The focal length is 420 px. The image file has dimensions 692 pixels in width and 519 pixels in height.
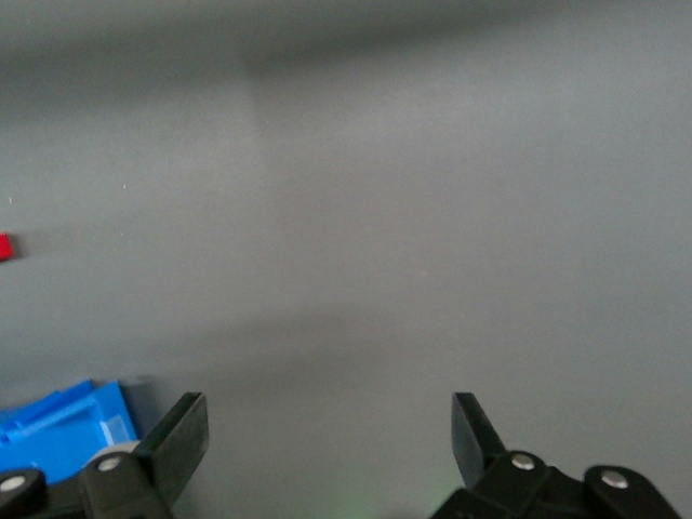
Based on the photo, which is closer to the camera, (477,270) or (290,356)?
(477,270)

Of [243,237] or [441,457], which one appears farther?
[441,457]

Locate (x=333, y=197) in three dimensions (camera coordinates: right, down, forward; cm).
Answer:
(-2.2, -9.1, 59.5)

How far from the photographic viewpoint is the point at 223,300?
635 mm

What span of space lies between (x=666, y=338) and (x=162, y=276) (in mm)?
759

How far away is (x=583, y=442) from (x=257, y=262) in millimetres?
582

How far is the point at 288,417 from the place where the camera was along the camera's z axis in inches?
26.43

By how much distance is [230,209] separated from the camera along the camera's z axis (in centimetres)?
60.5

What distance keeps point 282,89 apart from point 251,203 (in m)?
0.164

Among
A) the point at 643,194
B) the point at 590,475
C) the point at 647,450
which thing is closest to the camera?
the point at 590,475

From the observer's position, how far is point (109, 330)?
0.654 metres

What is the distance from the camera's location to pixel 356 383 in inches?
25.71

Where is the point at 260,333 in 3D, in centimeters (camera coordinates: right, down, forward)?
(-13.6, 11.1, 64.3)

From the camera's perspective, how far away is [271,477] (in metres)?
0.695

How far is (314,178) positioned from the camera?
591 millimetres

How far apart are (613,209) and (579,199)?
5.1 cm

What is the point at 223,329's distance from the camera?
2.115 feet

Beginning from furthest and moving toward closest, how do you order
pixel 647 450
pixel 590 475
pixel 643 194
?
pixel 647 450 → pixel 643 194 → pixel 590 475

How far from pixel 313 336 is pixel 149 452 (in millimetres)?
530

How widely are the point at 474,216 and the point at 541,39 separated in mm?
243

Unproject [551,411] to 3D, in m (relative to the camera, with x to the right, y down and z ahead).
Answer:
(0.317, 0.234, 0.647)

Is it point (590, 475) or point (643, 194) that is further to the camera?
point (643, 194)

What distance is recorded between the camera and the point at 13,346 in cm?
66.9
